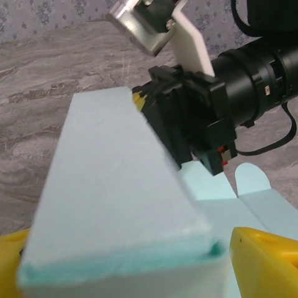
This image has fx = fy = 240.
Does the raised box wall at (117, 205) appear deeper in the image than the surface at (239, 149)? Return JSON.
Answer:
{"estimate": false}
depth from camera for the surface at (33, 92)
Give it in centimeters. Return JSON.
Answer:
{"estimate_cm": 39.5}
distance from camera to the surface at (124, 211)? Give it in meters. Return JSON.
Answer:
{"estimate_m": 0.062}
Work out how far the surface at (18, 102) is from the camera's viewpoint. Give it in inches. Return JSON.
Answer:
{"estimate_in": 14.6}
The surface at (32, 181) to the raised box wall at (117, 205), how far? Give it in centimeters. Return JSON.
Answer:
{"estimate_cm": 24.7}
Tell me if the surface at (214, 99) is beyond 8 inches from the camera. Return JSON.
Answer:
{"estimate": false}
